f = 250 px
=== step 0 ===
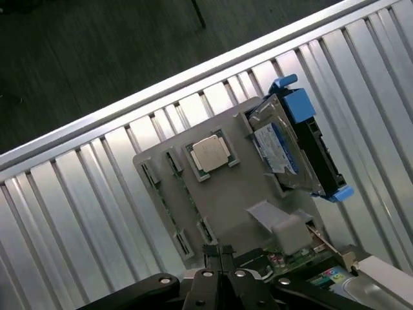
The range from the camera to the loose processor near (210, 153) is 35 cm.
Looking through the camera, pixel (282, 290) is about 10 cm away.
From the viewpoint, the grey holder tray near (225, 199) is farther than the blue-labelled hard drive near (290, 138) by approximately 13 cm.
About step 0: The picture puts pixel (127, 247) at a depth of 37 cm.
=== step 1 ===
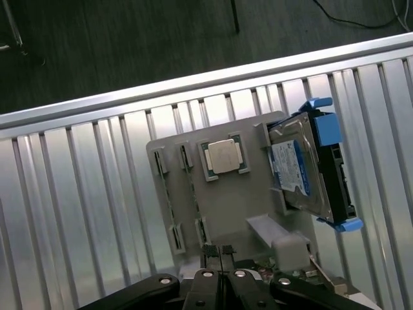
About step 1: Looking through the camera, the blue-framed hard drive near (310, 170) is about 24 cm away.
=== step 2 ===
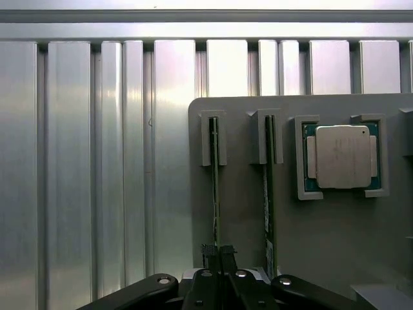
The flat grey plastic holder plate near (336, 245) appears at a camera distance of 18 cm.
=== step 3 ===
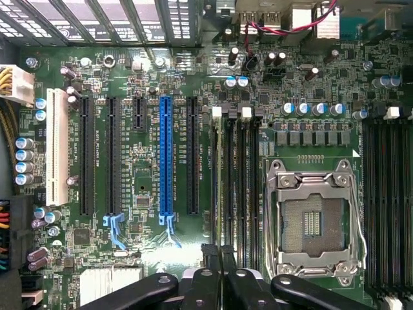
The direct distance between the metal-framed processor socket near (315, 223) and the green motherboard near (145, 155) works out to 15 cm.
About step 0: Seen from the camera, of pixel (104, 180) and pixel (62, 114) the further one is pixel (62, 114).
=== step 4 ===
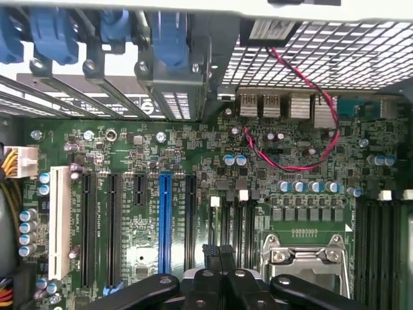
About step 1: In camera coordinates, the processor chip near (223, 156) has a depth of 35 cm.
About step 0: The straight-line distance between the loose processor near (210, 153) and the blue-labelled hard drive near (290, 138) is 14 cm.
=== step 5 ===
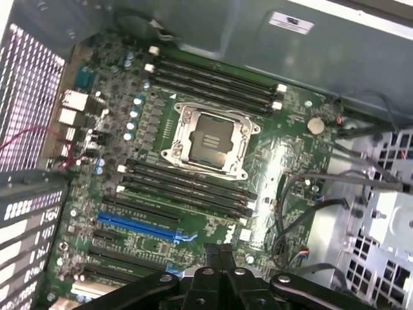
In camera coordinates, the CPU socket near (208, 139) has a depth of 29 cm.
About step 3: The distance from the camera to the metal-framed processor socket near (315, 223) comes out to 20 cm.
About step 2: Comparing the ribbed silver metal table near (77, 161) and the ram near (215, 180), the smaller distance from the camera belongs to the ram.
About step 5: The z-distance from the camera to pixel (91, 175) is 29 cm.
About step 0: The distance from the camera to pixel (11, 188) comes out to 37 cm.
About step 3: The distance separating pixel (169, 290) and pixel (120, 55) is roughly 18 cm.
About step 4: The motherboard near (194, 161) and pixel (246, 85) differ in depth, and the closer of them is pixel (246, 85).
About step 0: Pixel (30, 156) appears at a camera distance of 37 cm.
